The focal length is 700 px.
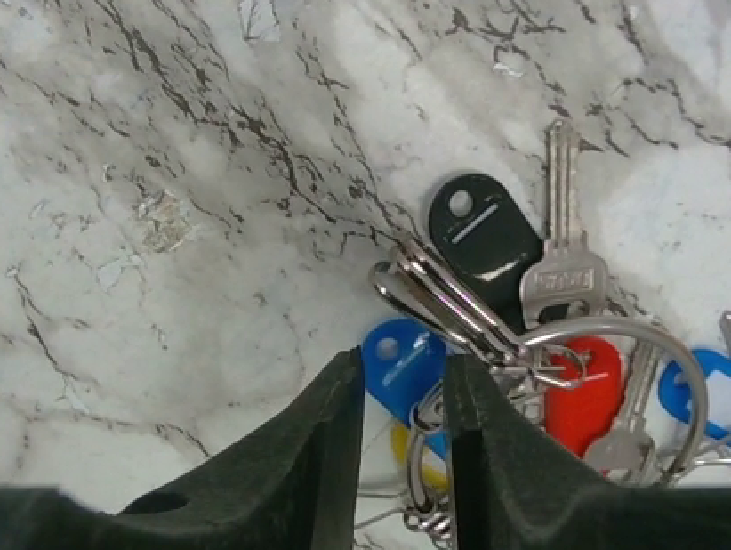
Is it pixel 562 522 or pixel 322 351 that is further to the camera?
pixel 322 351

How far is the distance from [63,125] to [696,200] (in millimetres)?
149

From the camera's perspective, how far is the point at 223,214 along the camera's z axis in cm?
16.3

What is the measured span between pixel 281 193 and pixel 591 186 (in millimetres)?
75

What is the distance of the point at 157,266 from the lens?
166mm

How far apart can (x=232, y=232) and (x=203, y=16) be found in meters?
0.047

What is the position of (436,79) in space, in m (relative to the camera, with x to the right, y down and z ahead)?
(0.016, -0.044, 0.156)

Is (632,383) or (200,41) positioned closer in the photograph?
(200,41)

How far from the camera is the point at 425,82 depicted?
156 mm

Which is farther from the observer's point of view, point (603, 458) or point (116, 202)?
point (603, 458)

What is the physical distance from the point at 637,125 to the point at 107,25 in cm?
12.0

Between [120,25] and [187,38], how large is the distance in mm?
13

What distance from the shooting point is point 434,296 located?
166 millimetres

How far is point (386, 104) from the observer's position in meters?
0.157

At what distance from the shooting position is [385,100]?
157 millimetres

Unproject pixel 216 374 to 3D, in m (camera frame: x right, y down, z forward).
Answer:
(-0.036, 0.024, 0.176)

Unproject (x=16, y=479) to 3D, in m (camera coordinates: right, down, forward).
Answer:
(-0.086, 0.051, 0.181)

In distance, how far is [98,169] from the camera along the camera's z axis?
0.157 meters

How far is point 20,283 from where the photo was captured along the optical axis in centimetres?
16.4

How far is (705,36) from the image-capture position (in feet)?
0.517

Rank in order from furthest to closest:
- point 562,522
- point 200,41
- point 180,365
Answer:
1. point 180,365
2. point 200,41
3. point 562,522

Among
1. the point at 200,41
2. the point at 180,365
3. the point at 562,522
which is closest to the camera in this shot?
the point at 562,522
